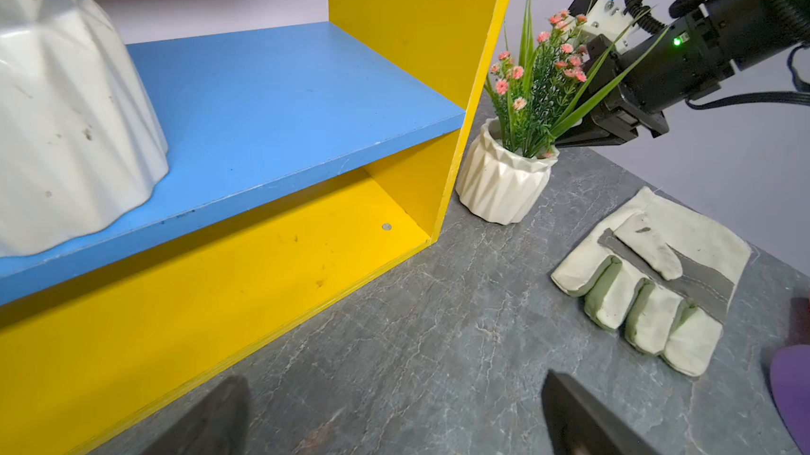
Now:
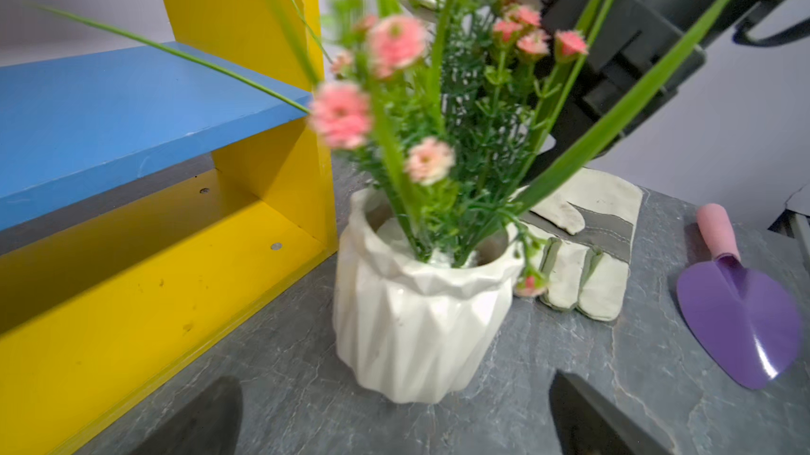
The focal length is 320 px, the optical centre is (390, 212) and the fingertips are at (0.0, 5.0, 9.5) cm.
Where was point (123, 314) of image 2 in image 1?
[269, 259]
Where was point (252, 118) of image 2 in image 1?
[420, 131]
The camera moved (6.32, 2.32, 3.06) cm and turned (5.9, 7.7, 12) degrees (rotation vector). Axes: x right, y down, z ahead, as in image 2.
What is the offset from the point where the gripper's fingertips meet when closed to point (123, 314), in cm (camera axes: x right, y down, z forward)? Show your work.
Match in image 1: (269, 259)
Lens distortion: small
With the camera's turn undone = (269, 259) rotated by (-5.9, -7.7, -12) degrees = (231, 328)
Parallax in x = 231 - 123 = 108 px
Pixels from centre = 231 - 390 = -159 px
Depth = (focal length * move right - pixels from centre * move ahead) / parallax = (320 * 6.32 - (-159) * 3.06) / 108 = (2022.4 - (-486.54)) / 108 = 2508.94 / 108 = 23.2 cm
Right of the camera ~ -19.4 cm
Down from the camera ~ 7.0 cm
From the fingertips = (right, down, depth) - fingertips = (-19.4, 7.0, 23.2) - (0.0, 5.0, 9.5) = (-19.4, 2.0, 13.7) cm
Between the fingers? no
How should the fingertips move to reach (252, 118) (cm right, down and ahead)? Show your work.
Match in image 1: (420, 131)
Lens distortion: small
With the camera's turn undone = (420, 131) rotated by (-5.9, -7.7, -12) degrees = (363, 165)
Parallax in x = 363 - 252 = 111 px
Pixels from centre = 363 - 390 = -27 px
Depth = (focal length * move right - pixels from centre * move ahead) / parallax = (320 * 6.32 - (-27) * 3.06) / 111 = (2022.4 - (-82.62)) / 111 = 2105.02 / 111 = 19.0 cm
Right of the camera ~ -8.1 cm
Down from the camera ~ -5.2 cm
From the fingertips = (right, down, depth) - fingertips = (-8.1, -5.2, 19.0) - (0.0, 5.0, 9.5) = (-8.1, -10.2, 9.5) cm
Between the fingers? no
